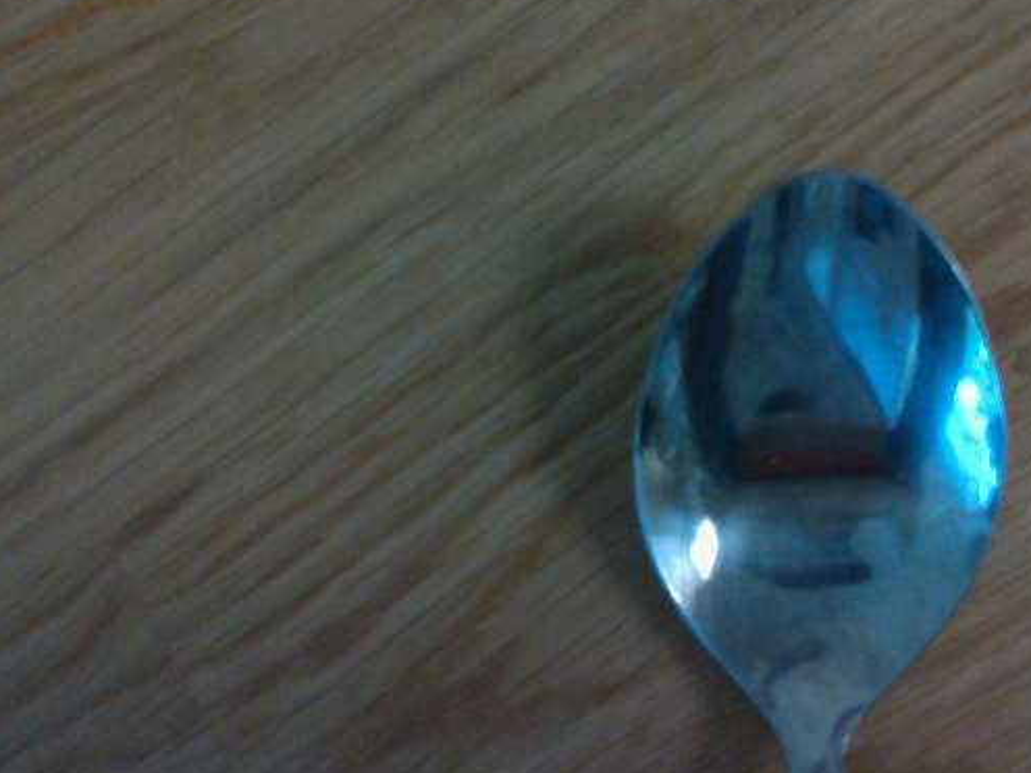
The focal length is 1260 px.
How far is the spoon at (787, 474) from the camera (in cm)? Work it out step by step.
Physical size ≈ 4.1 cm
Opposite edges: (643, 397), (973, 574)
Size in pixels = √((973 − 643)² + (574 − 397)²) = 374 px
Distance = focal length × physical size / size in pixels = 1260 × 4.1 / 374 = 13.8 cm
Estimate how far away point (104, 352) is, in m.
0.16
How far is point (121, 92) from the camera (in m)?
0.17
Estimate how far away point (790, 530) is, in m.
0.14
